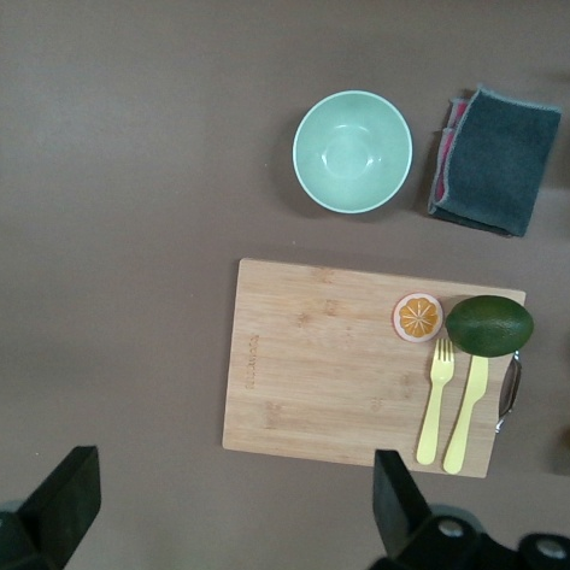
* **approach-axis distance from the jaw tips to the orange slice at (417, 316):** 14 inches.
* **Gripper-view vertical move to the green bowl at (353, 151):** Up.
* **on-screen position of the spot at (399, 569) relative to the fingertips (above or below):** Below.
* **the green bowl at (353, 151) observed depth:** 20 inches.
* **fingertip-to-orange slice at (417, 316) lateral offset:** 7 inches right.
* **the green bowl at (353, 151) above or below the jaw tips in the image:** Above.
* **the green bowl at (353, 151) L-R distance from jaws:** 4 inches right.
